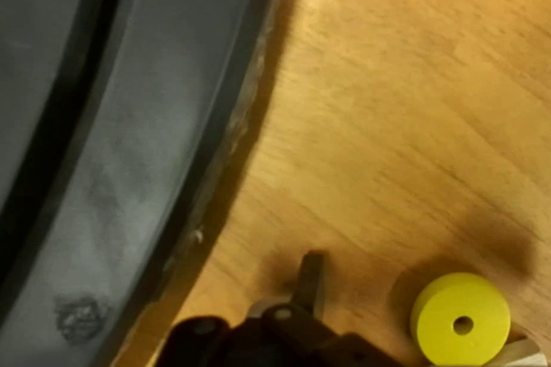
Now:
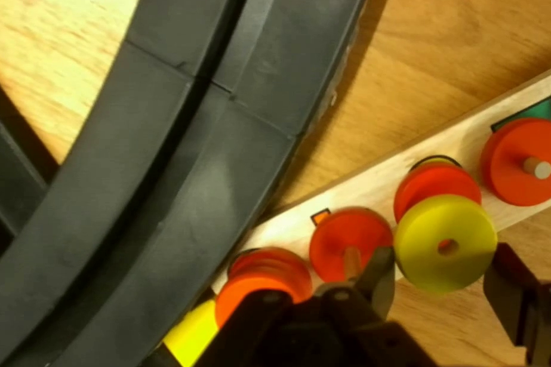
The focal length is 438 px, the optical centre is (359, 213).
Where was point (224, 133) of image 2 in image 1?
out of view
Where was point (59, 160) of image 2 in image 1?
out of view
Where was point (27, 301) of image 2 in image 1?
out of view
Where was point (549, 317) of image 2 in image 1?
on the gripper
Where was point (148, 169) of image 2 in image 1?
out of view
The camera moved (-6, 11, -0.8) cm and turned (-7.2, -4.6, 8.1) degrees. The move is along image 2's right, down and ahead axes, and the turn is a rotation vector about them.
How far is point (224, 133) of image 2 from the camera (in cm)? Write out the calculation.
Same point in image 1: out of view, so can't triangulate
Depth by eye ≈ 14.7 cm
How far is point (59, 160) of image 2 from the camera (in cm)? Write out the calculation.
Same point in image 1: out of view, so can't triangulate
Depth by eye ≈ 19.1 cm
